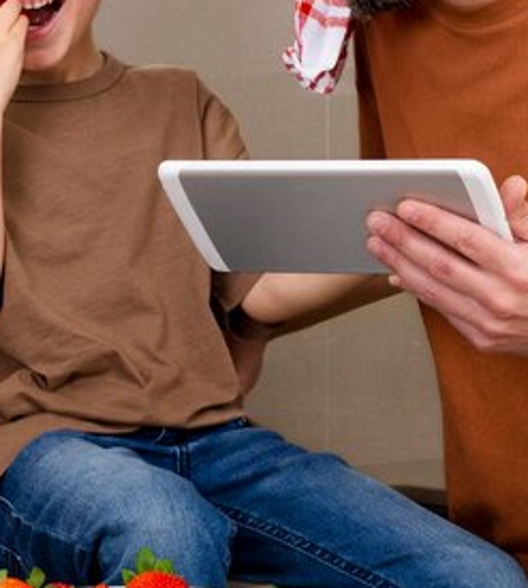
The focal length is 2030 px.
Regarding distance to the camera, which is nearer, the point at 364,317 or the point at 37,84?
the point at 37,84

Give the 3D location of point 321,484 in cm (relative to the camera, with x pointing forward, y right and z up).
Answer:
(160, 5, -15)

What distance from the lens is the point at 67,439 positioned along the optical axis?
1.58 m

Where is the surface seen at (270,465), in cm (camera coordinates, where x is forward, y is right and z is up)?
(163, 1, -14)

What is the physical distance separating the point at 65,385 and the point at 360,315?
0.62 meters

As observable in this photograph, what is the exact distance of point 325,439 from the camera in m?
2.17

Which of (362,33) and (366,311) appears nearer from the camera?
(362,33)

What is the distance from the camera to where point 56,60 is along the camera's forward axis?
5.63 ft

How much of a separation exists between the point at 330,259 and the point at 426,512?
27 centimetres

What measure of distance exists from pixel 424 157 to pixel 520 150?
112 millimetres

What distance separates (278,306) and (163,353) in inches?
4.1

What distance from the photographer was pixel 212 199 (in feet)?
4.52

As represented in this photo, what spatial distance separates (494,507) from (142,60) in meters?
0.70

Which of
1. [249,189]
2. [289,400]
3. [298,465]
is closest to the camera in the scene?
[249,189]

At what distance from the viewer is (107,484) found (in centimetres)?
150

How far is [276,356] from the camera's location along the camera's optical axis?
7.00 feet

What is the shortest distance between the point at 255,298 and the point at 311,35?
22cm

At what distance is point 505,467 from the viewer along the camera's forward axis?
4.88 ft

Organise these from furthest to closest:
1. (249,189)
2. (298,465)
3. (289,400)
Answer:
(289,400), (298,465), (249,189)

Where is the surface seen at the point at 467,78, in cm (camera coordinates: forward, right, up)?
(151, 15, 16)

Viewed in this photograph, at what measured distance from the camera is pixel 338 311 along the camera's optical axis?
1.71 metres

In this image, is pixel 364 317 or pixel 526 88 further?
pixel 364 317

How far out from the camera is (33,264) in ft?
5.48
